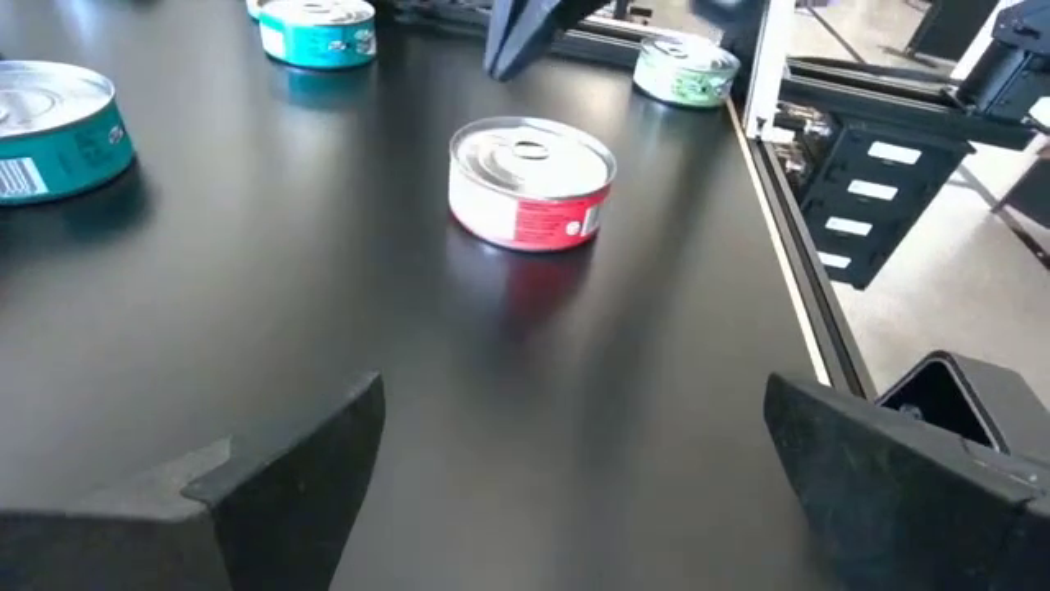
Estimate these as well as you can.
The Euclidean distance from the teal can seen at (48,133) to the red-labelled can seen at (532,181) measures 21 cm.
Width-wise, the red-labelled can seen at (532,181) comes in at 8 cm.
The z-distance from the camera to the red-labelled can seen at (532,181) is 25 cm.
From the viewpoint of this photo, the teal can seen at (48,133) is 23 cm away.
